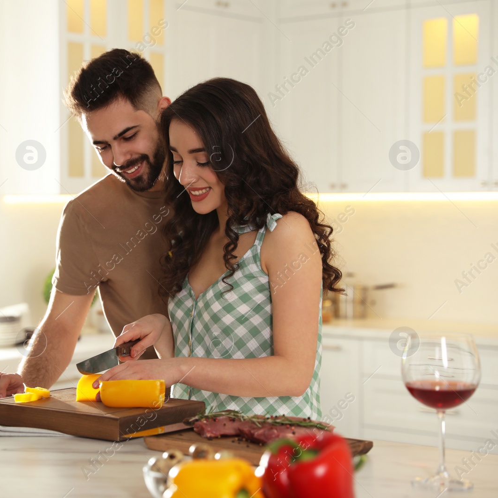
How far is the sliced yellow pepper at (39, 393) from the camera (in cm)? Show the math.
Edges: (25, 393), (50, 392)
Physical size ≈ 4.1 cm
Apparent size = √((50 - 25)² + (393 - 392)²) = 25 px
Focal length ≈ 1620 px
Depth = focal length × physical size / apparent size = 1620 × 4.1 / 25 = 265.7 cm
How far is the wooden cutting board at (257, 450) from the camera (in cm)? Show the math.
Edges: (144, 441), (367, 453)
Physical size ≈ 34.5 cm
Apparent size = √((367 - 144)² + (453 - 441)²) = 223 px
Depth = focal length × physical size / apparent size = 1620 × 34.5 / 223 = 250.6 cm
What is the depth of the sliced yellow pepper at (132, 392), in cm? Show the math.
Edges: (99, 394), (165, 394)
Physical size ≈ 10.7 cm
Apparent size = 165 - 99 = 66 px
Depth = focal length × physical size / apparent size = 1620 × 10.7 / 66 = 262.6 cm
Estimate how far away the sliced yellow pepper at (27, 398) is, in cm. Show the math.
Edges: (14, 400), (41, 397)
Physical size ≈ 4.6 cm
Apparent size = √((41 - 14)² + (400 - 397)²) = 27 px
Depth = focal length × physical size / apparent size = 1620 × 4.6 / 27 = 276.0 cm
